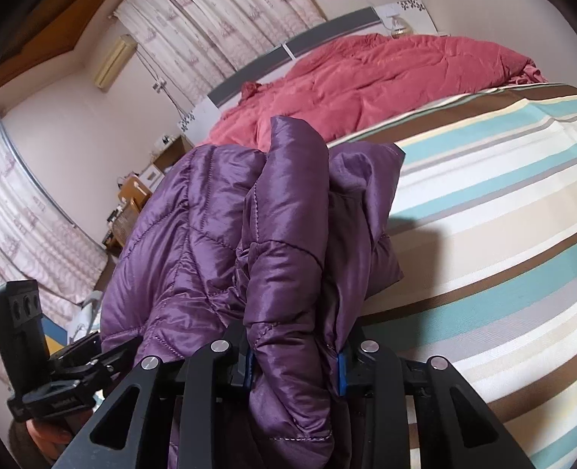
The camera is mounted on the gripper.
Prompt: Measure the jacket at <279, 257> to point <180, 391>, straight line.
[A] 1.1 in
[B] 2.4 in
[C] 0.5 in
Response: [B]

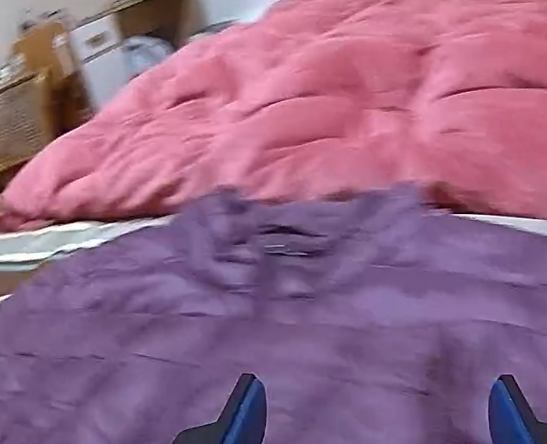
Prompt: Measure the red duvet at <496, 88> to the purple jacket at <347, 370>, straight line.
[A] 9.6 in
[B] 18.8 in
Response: [B]

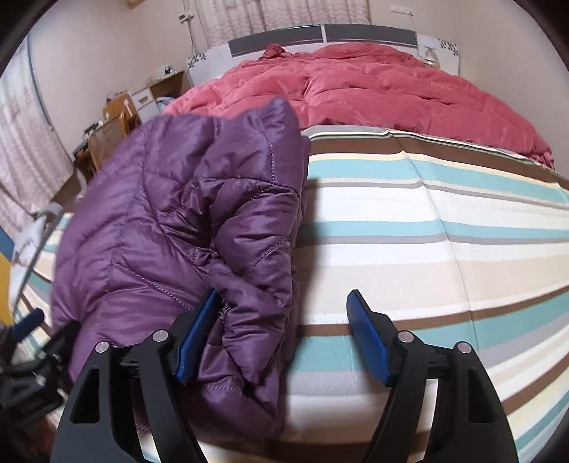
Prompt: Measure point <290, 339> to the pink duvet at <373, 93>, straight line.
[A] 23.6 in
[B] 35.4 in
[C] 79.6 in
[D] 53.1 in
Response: [A]

